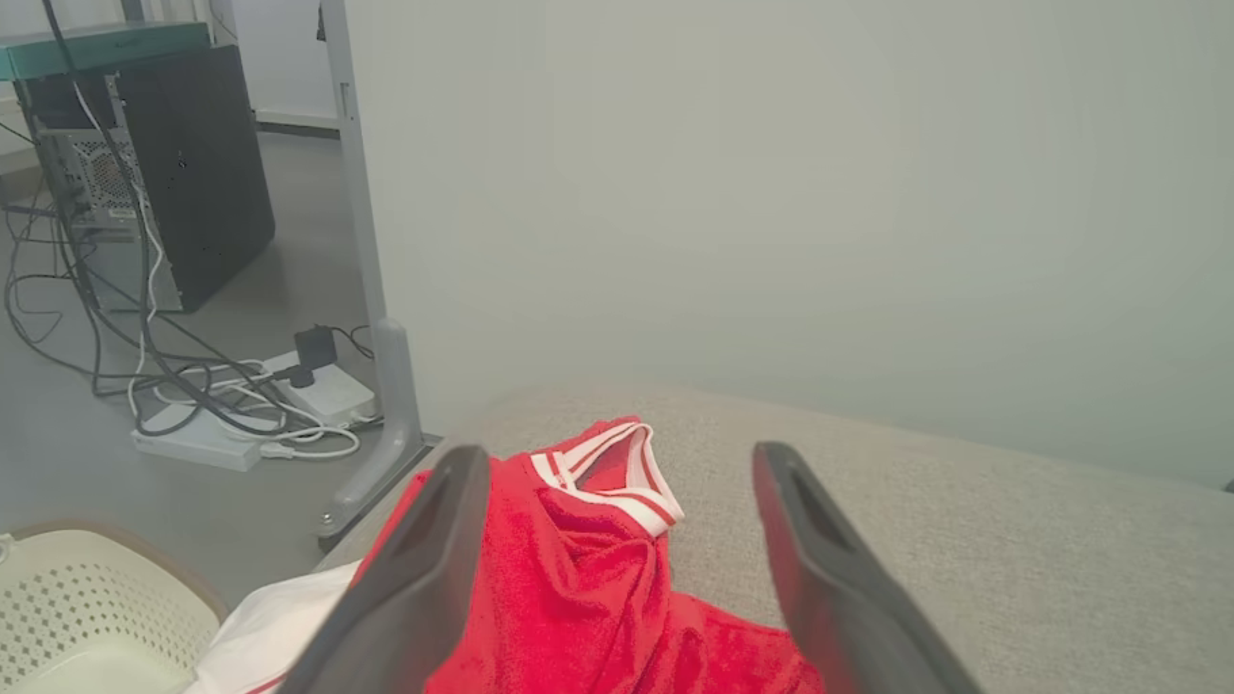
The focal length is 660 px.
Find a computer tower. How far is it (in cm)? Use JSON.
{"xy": [165, 102], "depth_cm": 118.8}
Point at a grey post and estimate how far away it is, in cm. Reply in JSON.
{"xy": [389, 366], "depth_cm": 84.6}
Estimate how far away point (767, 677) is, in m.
0.24
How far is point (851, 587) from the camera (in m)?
0.08
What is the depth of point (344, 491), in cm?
80.2
